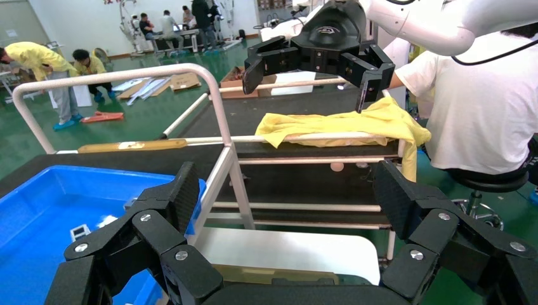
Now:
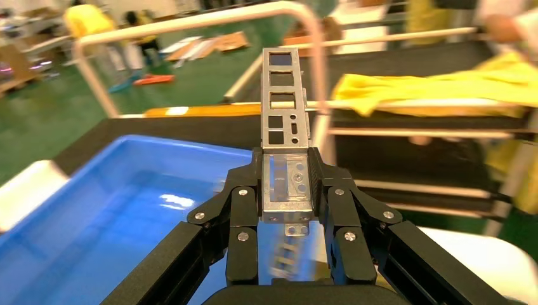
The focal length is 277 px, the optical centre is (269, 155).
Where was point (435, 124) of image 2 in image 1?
[331, 153]
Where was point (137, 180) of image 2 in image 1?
[62, 202]
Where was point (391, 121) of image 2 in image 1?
[298, 151]
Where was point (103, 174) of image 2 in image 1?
[29, 198]
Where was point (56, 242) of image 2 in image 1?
out of view
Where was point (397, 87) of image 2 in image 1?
[303, 123]
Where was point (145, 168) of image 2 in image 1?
[70, 193]
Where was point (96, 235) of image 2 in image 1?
[18, 247]
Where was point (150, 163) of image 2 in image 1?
[74, 189]
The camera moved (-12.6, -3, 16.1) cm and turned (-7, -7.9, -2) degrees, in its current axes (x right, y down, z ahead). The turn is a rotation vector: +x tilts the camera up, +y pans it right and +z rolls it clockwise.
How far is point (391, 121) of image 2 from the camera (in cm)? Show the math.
Same point in image 1: (298, 151)
Lens distortion: small
With the camera's turn undone = (298, 151) rotated by (7, 7.9, 2) degrees = (339, 118)
Disparity in x = 339 − 391 = -52 px
Pixels from centre = 339 − 269 = 70 px
Depth = (focal length × move right − pixels from centre × move ahead) / disparity = (277 × (-12.6) − 70 × 16.1) / (-52) = (-3490.2 − 1127) / (-52) = -4617.2 / (-52) = 88.8 cm
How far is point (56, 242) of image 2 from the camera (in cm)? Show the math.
Same point in image 1: out of view, so can't triangulate
Depth ≈ 36.9 cm
